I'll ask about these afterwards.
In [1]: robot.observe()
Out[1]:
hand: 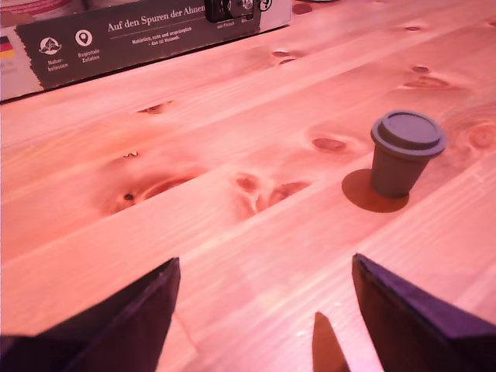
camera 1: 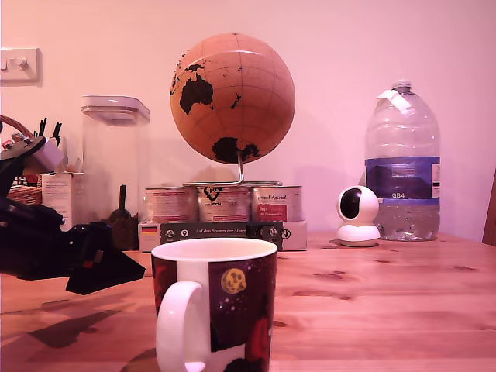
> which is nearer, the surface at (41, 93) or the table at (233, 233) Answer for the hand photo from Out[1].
That would be the table at (233, 233).
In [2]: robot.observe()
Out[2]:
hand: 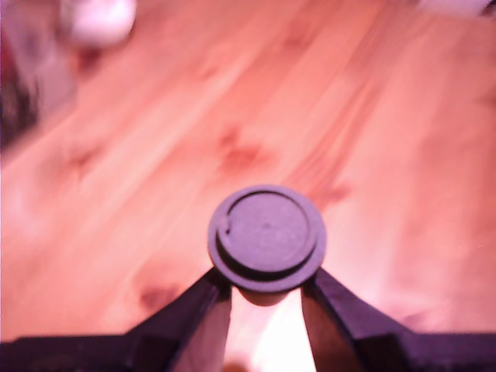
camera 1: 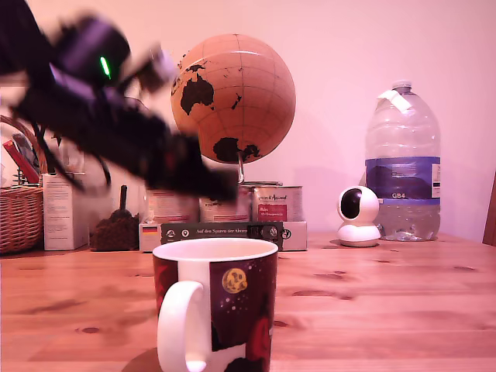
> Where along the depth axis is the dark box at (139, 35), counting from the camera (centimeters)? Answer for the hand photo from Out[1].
The dark box at (139, 35) sits about 30.7 centimetres away.
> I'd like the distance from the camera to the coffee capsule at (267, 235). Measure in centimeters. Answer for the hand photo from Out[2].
The coffee capsule at (267, 235) sits about 10.0 centimetres away.
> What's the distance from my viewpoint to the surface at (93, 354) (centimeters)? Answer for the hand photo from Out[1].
It's roughly 7.8 centimetres from the lens.
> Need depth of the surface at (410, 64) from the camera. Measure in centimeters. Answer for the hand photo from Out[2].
The camera is 39.0 centimetres from the surface at (410, 64).
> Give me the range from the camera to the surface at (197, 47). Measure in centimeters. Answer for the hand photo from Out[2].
It's roughly 42.0 centimetres from the lens.
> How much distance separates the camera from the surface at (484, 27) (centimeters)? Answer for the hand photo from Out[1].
I'd say 39.7 centimetres.
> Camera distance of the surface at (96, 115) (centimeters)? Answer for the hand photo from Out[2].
It's about 34.3 centimetres away.
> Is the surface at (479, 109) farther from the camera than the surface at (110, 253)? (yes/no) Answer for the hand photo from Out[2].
yes
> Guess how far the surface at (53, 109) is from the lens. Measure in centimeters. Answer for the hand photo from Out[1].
The surface at (53, 109) sits about 27.6 centimetres away.
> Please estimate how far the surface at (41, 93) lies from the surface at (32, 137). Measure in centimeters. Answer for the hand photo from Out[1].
About 6.5 centimetres apart.
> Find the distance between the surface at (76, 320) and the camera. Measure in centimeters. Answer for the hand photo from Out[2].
22.0 centimetres.
